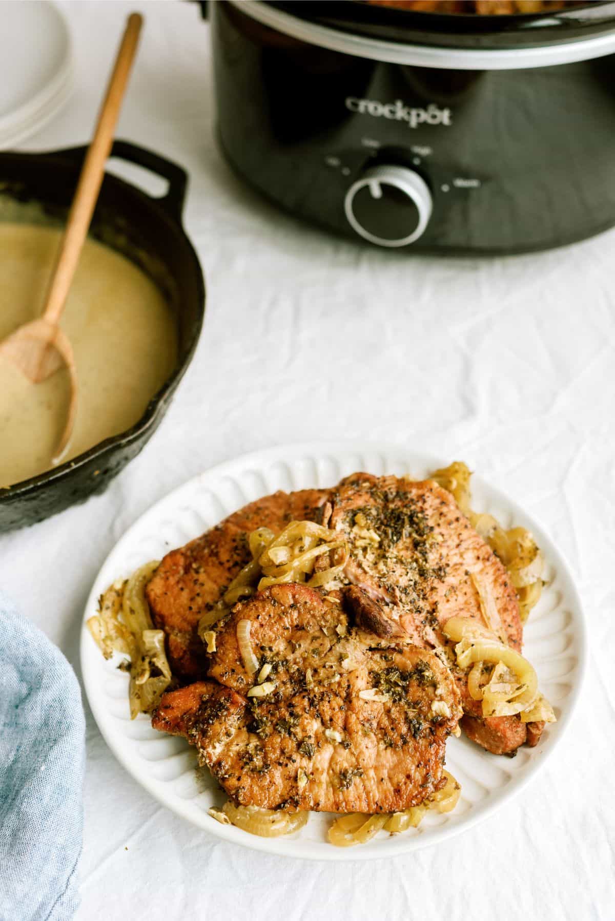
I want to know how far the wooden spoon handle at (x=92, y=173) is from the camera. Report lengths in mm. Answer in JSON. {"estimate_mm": 811}
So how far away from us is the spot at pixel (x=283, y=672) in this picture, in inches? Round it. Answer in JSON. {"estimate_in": 25}
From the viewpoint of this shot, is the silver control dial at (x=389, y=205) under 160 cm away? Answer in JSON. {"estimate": true}
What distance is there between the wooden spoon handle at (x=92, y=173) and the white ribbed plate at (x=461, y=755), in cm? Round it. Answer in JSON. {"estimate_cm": 41}
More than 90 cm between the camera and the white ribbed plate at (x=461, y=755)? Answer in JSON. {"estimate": false}
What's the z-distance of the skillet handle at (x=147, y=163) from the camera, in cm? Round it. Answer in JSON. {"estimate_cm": 84}
